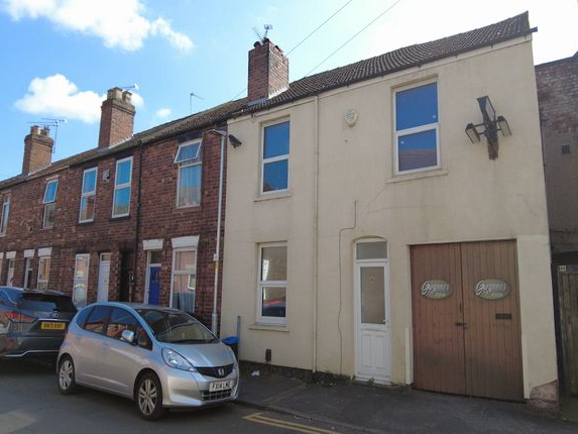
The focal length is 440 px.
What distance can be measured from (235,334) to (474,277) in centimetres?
540

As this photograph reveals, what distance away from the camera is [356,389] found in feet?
25.4

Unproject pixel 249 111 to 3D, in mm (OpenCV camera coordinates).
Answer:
(-940, -2526, 10662)

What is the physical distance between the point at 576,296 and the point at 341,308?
387cm

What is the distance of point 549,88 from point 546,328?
8.14m

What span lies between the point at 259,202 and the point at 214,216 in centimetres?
151

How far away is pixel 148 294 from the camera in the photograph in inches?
494

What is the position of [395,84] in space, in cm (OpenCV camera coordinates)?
(206, -255, 850)

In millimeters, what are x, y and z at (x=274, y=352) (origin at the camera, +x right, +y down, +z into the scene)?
(-292, 2820, 9243)

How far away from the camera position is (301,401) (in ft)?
23.7

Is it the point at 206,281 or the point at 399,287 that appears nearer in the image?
the point at 399,287

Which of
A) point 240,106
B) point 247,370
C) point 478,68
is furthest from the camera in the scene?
point 240,106

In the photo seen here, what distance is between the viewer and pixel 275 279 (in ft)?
32.0

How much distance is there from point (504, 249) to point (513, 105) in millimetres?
2344

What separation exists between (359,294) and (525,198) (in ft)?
10.9

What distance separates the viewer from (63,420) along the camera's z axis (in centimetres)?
610

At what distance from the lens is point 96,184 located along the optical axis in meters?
14.9

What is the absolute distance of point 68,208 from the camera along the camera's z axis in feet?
52.2

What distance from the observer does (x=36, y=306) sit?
9542 millimetres

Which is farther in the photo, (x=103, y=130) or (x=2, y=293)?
(x=103, y=130)

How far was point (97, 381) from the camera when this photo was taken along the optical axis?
22.9ft

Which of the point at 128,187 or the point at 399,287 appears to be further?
the point at 128,187

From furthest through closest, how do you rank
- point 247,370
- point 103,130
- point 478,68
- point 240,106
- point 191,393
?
point 103,130 → point 240,106 → point 247,370 → point 478,68 → point 191,393
